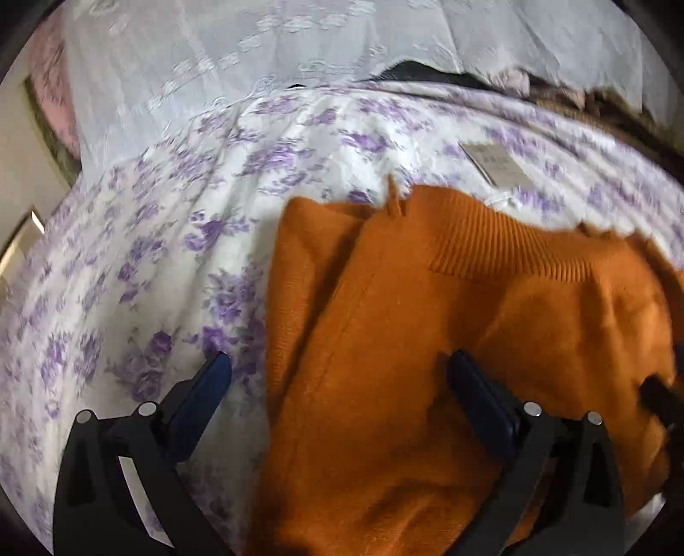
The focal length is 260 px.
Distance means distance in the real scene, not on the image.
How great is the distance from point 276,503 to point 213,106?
2.144ft

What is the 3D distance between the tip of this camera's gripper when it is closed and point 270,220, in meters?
0.091

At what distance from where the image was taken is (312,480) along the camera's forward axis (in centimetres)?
6.9

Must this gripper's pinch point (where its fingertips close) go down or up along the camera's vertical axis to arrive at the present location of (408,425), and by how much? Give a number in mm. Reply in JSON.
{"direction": "down", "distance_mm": 19}

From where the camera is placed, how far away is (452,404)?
9.2 cm

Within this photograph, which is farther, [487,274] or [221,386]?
[487,274]

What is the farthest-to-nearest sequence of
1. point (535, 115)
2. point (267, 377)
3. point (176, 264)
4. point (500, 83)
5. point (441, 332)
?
point (500, 83), point (535, 115), point (176, 264), point (441, 332), point (267, 377)

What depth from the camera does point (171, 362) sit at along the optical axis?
107 mm

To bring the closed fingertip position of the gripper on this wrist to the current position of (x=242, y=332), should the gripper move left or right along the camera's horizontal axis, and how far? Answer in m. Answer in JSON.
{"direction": "left", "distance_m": 0.044}

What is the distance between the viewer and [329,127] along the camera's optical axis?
24.4 centimetres

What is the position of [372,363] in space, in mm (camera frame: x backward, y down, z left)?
(-93, 30, -12)

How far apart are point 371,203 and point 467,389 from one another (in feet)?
0.425

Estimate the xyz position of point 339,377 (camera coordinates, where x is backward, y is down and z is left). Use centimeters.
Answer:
(-8.7, 3.3, 0.0)

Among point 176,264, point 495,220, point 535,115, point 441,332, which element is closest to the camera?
point 441,332

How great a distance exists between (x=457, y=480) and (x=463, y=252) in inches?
4.23

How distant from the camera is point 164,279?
14.7 centimetres

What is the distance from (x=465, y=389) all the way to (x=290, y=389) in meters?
0.067

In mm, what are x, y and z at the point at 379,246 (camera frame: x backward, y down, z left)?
(-118, -15, -18)

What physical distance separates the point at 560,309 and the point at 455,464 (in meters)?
0.084

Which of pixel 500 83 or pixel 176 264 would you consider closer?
pixel 176 264

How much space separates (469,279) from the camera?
0.400 feet

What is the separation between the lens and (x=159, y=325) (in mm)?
126

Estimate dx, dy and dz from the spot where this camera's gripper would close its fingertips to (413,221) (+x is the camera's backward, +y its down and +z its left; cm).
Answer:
(-0.4, -6.6, -4.0)

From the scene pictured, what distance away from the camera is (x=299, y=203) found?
13.2cm

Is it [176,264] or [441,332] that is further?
[176,264]

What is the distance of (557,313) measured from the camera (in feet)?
0.297

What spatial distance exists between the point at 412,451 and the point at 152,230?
0.845ft
